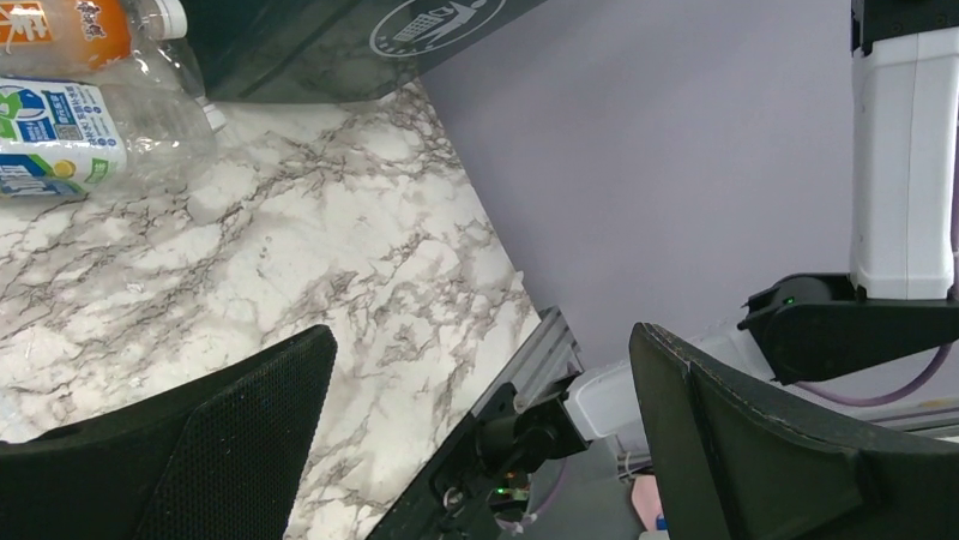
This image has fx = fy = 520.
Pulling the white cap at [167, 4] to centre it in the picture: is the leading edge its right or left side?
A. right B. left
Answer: A
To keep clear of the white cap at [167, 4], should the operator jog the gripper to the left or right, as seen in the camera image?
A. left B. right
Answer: B
